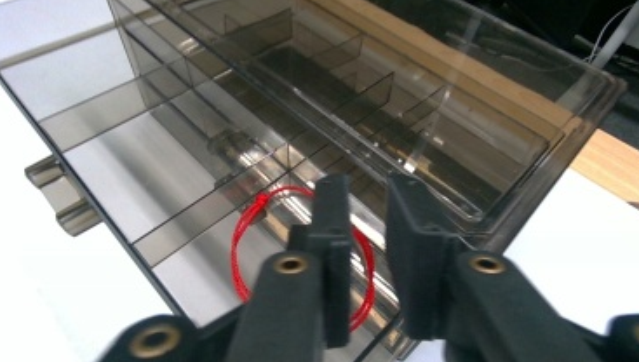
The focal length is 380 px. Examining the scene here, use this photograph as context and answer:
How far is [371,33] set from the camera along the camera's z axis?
249 millimetres

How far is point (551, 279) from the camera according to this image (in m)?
0.216

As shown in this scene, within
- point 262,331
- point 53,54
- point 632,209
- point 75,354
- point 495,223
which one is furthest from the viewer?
point 632,209

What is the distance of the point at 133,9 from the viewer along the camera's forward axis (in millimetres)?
196

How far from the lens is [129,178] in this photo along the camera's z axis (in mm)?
241

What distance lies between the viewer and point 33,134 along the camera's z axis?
0.258 metres

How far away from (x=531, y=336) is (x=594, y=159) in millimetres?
330

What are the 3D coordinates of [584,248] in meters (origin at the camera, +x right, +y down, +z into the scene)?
(0.167, 0.042, 0.231)

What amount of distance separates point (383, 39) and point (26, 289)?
24.3cm

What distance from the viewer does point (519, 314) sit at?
0.054m

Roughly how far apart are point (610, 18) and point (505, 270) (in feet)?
5.570

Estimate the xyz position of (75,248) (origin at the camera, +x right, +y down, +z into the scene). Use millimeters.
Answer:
(-131, 36, 209)

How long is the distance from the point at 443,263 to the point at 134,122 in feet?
0.850

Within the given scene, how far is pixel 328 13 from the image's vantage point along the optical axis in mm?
265

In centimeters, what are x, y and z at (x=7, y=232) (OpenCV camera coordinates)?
(-16.9, 2.8, 21.2)

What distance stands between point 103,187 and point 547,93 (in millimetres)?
257

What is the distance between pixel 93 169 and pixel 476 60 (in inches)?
9.46

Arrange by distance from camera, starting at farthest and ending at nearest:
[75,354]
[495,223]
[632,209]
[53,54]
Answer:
[632,209] > [53,54] > [75,354] > [495,223]

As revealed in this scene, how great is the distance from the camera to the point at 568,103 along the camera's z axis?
0.181 meters

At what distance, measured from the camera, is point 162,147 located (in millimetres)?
259

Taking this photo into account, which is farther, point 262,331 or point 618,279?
point 618,279

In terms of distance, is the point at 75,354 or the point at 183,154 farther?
the point at 183,154

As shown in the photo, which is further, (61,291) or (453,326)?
(61,291)
